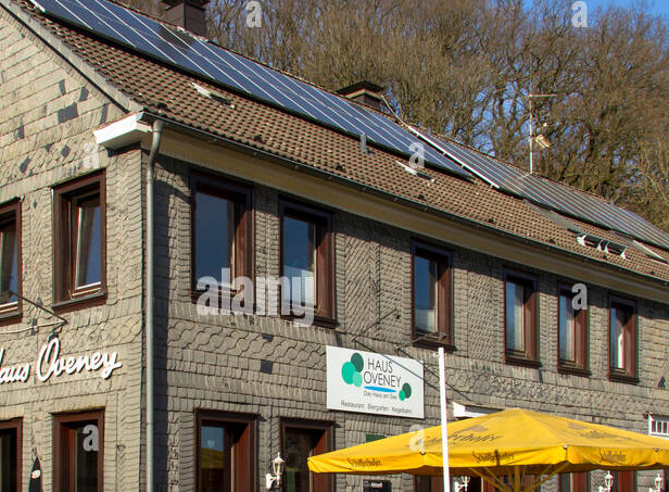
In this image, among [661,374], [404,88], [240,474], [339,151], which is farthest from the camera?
[404,88]

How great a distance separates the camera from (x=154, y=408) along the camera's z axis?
570 inches

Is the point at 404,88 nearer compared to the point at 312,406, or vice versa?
the point at 312,406

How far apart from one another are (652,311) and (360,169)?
9.82 m

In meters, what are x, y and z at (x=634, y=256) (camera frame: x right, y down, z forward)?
(6.71, 0.27, 26.63)

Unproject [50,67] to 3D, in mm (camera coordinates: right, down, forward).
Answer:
(-4081, -2554, 16723)

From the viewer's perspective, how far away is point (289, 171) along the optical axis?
1679 centimetres

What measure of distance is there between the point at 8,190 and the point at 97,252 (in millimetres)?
2281

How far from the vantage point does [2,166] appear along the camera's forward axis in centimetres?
1739

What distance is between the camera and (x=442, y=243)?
20.1m

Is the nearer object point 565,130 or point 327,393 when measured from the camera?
point 327,393

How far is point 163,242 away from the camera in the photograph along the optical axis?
49.5ft

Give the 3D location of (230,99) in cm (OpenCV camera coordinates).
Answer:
(-164, -229, 1841)

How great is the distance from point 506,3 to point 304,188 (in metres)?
27.0

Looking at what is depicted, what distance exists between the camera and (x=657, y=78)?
40.8 metres

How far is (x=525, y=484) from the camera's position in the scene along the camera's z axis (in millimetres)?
13381

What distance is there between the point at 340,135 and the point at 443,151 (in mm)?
5656

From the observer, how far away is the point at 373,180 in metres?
18.7

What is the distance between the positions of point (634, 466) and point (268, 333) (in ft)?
19.9

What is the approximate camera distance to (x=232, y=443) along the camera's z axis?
1581 centimetres

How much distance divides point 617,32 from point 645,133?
12.8 ft

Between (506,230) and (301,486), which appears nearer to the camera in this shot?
(301,486)

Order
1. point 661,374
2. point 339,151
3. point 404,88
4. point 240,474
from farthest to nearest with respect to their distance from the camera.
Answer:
point 404,88
point 661,374
point 339,151
point 240,474
